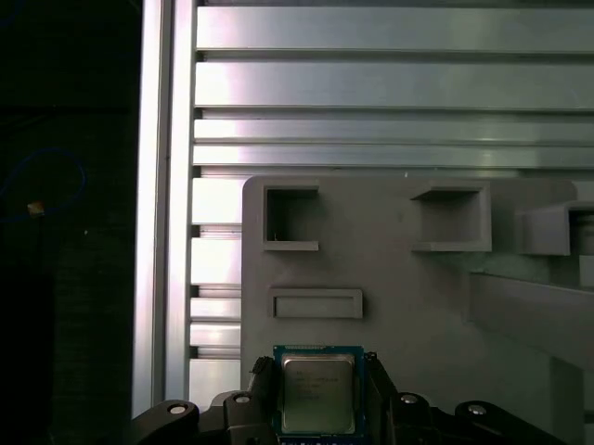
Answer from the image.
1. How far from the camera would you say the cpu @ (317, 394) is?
Seen from the camera, the cpu @ (317, 394) lies at a depth of 0.14 m.
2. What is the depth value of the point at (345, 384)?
The scene depth at the point at (345, 384) is 0.14 m.
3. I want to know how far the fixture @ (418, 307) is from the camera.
The scene depth at the fixture @ (418, 307) is 0.23 m.
